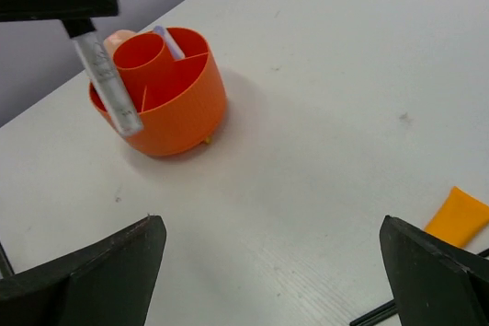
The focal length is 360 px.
Would the silver tube sit on the left once the photo is rotated through 180 degrees?

no

Cropping away the half of the image without the silver tube, which half would be kept, right or left?

left

